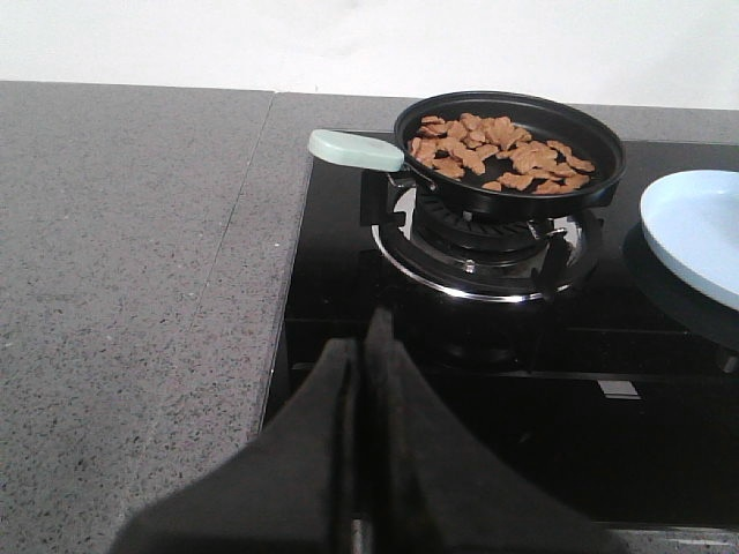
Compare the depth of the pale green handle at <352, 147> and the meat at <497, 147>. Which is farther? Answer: meat
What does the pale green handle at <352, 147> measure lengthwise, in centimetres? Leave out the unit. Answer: 6.0
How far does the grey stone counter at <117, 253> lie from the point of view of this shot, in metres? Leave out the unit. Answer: 0.435
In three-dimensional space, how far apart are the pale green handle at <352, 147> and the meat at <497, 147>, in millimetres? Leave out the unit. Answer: 160
